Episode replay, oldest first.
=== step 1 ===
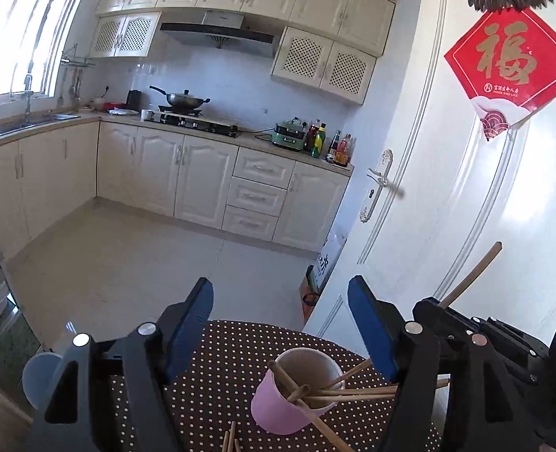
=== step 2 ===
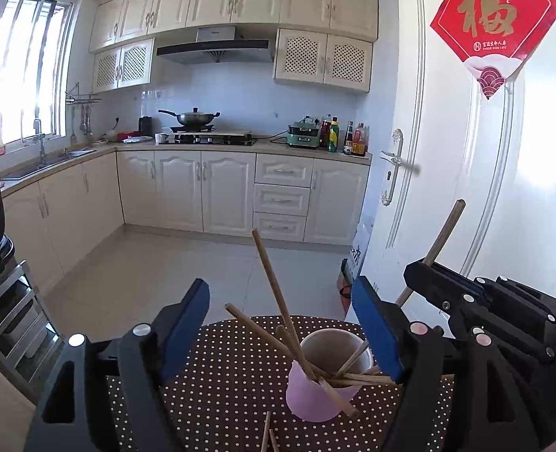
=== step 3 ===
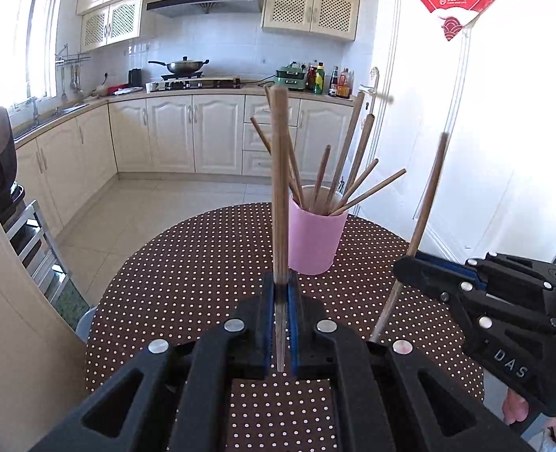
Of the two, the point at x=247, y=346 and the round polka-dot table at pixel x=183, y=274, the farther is the round polka-dot table at pixel x=183, y=274.
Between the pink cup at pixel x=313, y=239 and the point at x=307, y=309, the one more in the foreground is the point at x=307, y=309.
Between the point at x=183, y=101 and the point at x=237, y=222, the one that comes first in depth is the point at x=237, y=222.
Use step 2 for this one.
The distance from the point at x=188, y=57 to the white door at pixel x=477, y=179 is 207cm.
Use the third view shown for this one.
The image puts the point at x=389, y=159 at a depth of 69cm.
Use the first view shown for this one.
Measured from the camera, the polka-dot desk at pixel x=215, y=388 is 26cm away.
